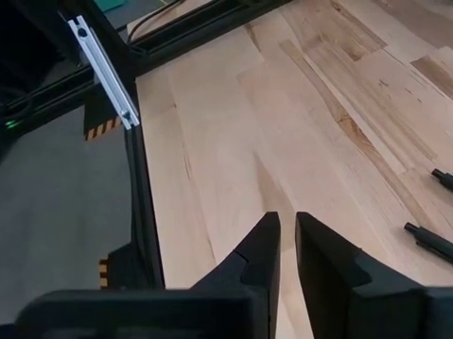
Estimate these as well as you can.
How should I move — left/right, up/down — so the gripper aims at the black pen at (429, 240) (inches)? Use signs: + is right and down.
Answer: [4.4, 2.8]
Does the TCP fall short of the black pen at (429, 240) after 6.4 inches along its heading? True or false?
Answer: false
